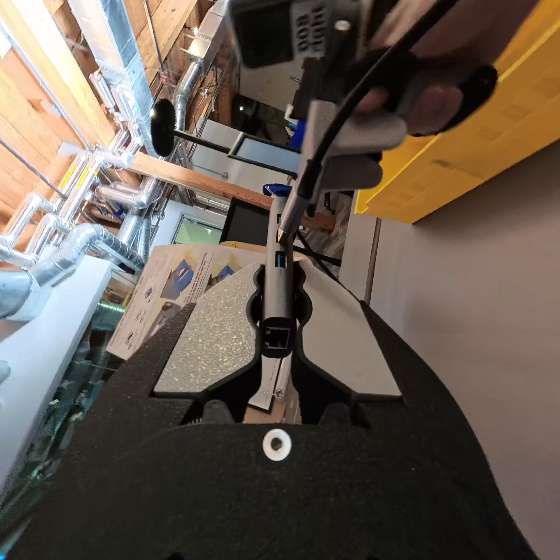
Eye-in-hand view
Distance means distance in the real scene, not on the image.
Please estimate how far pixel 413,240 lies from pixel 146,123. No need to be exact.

It comes to 3.6 m.

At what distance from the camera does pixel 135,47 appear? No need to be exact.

Somewhere near 2.3 m.

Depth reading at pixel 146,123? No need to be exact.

Close to 2.9 m.

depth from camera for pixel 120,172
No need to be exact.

It's about 3.0 m away.

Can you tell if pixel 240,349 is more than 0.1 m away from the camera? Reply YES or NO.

NO

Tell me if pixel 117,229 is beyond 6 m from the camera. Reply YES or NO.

NO

